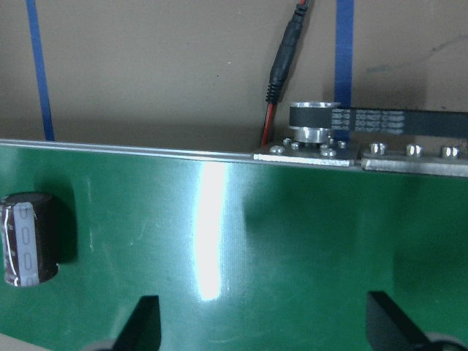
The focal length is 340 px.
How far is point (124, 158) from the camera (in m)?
0.191
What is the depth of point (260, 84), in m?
0.225
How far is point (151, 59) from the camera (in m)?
0.248
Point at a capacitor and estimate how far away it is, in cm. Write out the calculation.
Position in the image: (28, 219)
Opposite edges: (26, 192), (32, 285)
Size in the image = √((32 − 26)² + (285 − 192)²) = 93 px
Real size ≈ 5.8 cm
Depth = focal length × real size ÷ size in the image = 340 × 5.8 ÷ 93 = 21.2 cm
